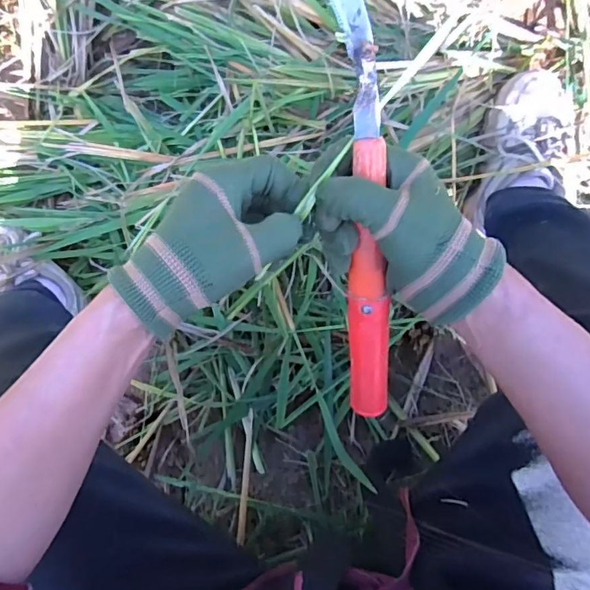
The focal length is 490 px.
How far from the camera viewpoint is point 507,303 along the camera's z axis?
27.8 cm

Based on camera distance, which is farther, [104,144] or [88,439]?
[104,144]

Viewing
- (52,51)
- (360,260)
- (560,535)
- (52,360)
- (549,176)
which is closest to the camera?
(52,360)

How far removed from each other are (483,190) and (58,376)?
553 mm

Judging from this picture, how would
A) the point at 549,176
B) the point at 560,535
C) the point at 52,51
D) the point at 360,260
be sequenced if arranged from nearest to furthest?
the point at 360,260 → the point at 560,535 → the point at 549,176 → the point at 52,51

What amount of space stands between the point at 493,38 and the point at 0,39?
0.696 meters

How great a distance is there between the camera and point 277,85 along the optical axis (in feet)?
2.092

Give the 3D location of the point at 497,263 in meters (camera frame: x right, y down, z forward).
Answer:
(0.106, -0.017, 0.277)

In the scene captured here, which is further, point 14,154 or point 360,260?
point 14,154

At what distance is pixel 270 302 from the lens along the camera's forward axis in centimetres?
55.9

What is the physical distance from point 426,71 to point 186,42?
308 millimetres

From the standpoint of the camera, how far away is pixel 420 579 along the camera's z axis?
39.2 cm

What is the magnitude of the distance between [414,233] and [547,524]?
0.741 ft

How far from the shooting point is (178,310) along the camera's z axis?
25.9 cm

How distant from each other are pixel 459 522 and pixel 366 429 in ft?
0.705

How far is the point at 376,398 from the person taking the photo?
1.211 feet

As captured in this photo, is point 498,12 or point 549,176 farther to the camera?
point 498,12

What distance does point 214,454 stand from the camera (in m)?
0.631

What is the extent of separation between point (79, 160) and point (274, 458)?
1.513 feet

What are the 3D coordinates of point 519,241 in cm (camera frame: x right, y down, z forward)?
(22.2, -5.4, 52.5)

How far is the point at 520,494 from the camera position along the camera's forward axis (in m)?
0.359

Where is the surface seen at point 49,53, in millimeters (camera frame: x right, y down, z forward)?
(-352, -345, 667)

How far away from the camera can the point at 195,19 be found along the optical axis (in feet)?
2.042
